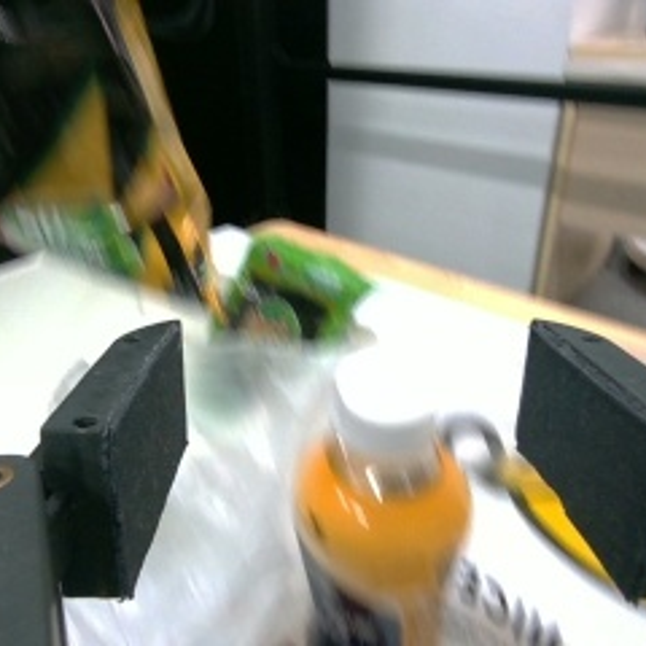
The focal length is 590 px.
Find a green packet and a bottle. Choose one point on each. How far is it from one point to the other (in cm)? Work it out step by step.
Green packet: pixel (294, 294), depth ~ 38.1 cm
Bottle: pixel (380, 512), depth ~ 17.4 cm
Difference in the image plane ~ 8.0 cm
Depth difference = 38.1 - 17.4 = 20.7 cm
Straight-line distance = sqrt(difference in the image plane**2 + depth difference**2) = sqrt(8.0**2 + 20.7**2) = 22.2 cm
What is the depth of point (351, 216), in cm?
192.5
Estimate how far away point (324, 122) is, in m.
1.58
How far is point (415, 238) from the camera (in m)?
1.79
